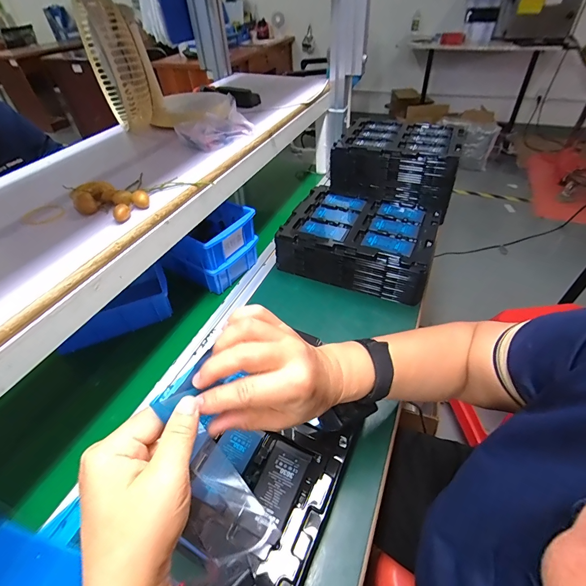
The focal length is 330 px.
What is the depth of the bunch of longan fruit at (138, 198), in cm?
46.0
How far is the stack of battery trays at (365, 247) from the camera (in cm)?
67.9
